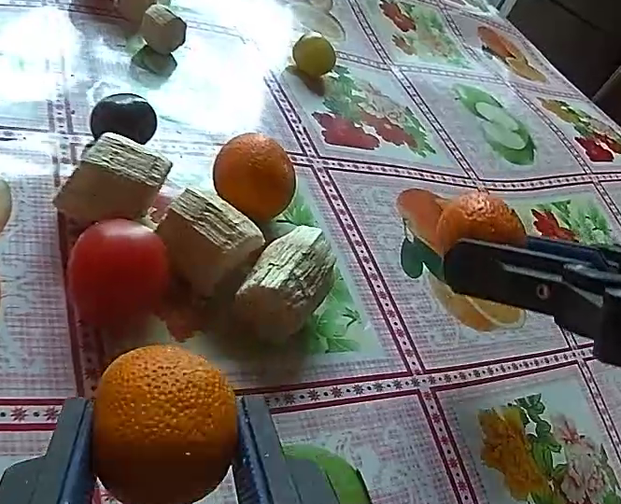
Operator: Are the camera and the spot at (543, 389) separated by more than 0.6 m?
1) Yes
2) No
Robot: 2
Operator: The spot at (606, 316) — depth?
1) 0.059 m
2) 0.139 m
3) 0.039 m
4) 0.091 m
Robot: 2
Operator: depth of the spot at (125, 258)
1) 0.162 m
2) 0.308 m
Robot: 1
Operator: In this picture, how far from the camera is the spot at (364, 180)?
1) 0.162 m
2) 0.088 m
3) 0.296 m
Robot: 3
